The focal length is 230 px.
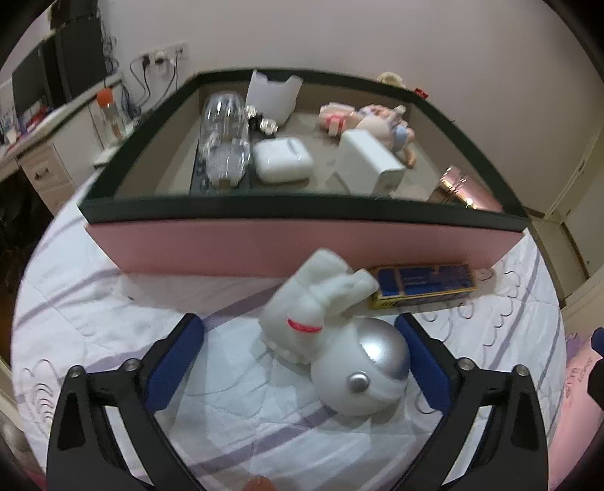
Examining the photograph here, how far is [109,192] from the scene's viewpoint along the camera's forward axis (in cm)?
9.9

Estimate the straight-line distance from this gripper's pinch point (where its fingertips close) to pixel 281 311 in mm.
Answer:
50

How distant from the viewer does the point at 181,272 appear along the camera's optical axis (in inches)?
4.59

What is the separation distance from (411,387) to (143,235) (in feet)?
0.50

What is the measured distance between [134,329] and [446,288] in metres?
0.18

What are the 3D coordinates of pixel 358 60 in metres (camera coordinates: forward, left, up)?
(0.737, -0.269, 0.808)

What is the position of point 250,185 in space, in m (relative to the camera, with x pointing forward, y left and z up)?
(0.153, 0.032, 0.043)

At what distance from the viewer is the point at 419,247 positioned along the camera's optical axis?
0.353 ft

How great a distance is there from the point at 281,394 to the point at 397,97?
33.3 centimetres

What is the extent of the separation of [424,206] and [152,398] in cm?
12.8

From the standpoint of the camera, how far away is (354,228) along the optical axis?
0.308 feet

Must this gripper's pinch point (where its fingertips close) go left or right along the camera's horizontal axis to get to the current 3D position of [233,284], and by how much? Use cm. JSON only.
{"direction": "left", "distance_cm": 3.4}

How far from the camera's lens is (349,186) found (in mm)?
162

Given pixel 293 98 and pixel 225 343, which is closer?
pixel 225 343

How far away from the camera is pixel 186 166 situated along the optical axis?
0.17m

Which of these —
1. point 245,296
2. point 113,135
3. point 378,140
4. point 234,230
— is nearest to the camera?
point 234,230

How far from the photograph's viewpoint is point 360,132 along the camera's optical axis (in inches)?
5.88

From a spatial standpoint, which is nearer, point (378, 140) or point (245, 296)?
point (245, 296)

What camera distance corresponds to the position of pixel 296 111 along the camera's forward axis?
0.813 ft

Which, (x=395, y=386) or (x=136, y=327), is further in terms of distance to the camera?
(x=136, y=327)

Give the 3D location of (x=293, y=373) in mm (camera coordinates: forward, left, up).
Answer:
(99, 1, -59)

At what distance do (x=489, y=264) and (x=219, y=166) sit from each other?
20.8 centimetres

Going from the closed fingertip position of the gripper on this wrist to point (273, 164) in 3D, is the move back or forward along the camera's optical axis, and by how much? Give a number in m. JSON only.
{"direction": "forward", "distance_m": 0.021}

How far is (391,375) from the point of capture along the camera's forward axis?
71 millimetres

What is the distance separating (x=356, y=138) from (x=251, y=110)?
0.11m

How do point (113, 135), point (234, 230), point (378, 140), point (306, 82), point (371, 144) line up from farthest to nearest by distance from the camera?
point (113, 135), point (306, 82), point (378, 140), point (371, 144), point (234, 230)

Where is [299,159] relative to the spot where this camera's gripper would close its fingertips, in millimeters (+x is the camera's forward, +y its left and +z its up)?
(25, -2, 97)
